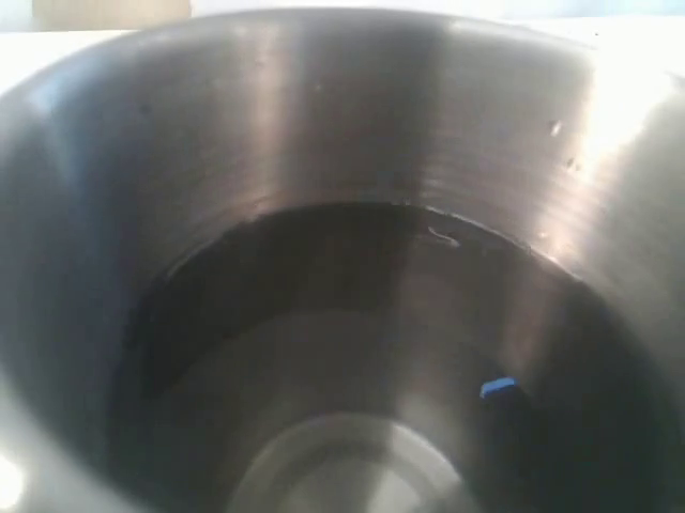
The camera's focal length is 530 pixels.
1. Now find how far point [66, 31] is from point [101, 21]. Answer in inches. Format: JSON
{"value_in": 1.0}
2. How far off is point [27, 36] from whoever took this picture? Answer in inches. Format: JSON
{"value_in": 14.4}
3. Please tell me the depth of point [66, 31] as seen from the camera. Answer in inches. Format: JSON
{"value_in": 14.7}
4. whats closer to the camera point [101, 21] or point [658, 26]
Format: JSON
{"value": "point [101, 21]"}
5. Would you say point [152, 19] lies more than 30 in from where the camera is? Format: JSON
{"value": false}
